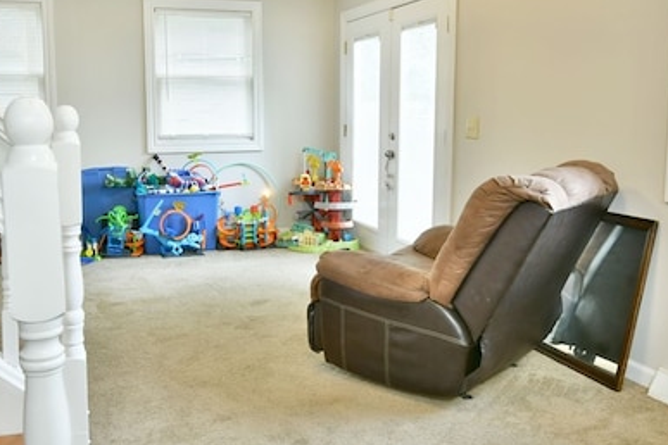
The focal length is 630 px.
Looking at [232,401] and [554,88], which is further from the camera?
[554,88]

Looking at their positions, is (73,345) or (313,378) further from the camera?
(313,378)

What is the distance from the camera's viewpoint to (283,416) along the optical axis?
2.53m

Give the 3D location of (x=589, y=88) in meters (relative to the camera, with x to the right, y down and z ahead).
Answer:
(1.24, -0.66, 3.08)

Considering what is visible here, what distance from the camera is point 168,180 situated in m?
5.45

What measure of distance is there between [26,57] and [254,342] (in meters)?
3.46

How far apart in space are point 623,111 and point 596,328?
1014 millimetres

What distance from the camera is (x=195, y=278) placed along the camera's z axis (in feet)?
15.2

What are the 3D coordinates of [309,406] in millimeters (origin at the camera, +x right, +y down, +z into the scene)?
(-103, 750, 2619)

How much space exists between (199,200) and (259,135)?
0.92 m

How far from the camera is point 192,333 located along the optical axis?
136 inches

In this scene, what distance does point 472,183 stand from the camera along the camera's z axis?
13.2 feet

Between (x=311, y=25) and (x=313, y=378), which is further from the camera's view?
(x=311, y=25)

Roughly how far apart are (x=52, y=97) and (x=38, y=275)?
4854 millimetres

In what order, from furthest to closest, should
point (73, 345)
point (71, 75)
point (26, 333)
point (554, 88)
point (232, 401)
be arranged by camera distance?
point (71, 75) → point (554, 88) → point (232, 401) → point (73, 345) → point (26, 333)

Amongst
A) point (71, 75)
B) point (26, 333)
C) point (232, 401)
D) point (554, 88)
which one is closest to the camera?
point (26, 333)

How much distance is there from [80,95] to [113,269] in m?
1.62

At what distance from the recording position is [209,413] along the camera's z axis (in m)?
2.54

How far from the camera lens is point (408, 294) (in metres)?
2.55

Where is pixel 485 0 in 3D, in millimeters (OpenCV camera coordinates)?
(916, -1345, 3761)

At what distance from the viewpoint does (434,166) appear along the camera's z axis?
4408 mm

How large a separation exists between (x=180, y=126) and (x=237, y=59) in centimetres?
83

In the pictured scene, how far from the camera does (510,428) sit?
2.47 meters
